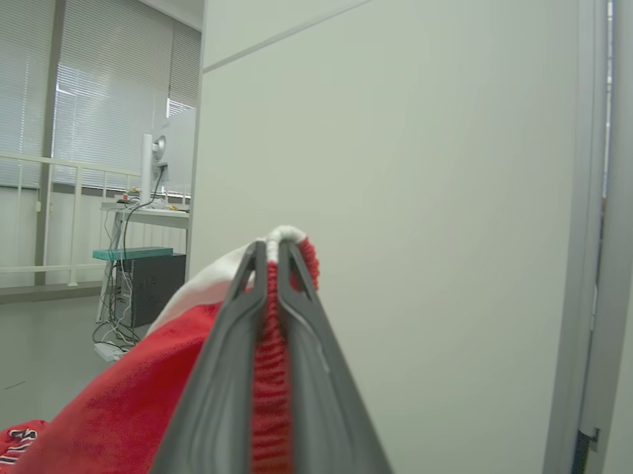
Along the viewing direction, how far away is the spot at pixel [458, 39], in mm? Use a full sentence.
Measured from the camera, the spot at pixel [458, 39] is 598 mm away.
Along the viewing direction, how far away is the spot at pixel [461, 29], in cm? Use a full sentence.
The range from the camera to the spot at pixel [461, 29] is 59.4 cm.
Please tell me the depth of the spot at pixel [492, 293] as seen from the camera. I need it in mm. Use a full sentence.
Along the camera's viewing axis, the spot at pixel [492, 293] is 556 mm out.
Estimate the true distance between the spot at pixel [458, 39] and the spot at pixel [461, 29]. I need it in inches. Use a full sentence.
The direct distance between the spot at pixel [458, 39] and the spot at pixel [461, 29] works out to 0.7 in.
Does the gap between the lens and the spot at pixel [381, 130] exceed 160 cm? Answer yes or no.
No
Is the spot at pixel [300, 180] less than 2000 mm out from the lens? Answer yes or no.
Yes
